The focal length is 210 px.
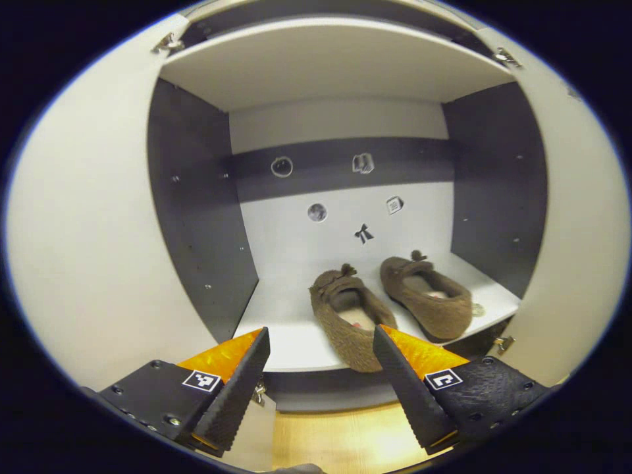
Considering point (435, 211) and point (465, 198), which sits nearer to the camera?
point (465, 198)

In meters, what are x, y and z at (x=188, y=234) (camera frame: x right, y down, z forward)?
(-0.150, -0.003, 0.215)

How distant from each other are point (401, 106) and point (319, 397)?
713mm

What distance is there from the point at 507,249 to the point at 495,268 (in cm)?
5.8

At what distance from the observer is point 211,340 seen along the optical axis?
19.0cm

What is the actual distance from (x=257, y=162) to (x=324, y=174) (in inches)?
5.53

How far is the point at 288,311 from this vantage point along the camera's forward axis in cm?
34.4

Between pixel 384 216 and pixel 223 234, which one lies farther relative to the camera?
pixel 384 216

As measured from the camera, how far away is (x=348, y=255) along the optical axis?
465 millimetres

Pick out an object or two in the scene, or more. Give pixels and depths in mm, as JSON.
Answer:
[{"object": "cabinet shelf", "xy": [296, 342], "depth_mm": 264}]

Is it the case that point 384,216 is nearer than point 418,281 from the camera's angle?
No

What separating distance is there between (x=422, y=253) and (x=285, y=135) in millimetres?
437

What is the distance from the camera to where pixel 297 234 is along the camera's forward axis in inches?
17.55

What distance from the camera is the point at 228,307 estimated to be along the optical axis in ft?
0.954

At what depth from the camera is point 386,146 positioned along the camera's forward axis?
38.7 cm

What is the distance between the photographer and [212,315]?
0.771 ft

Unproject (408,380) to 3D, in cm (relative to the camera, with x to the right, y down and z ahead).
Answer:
(4.2, 7.7, 7.0)

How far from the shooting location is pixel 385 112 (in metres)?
0.361
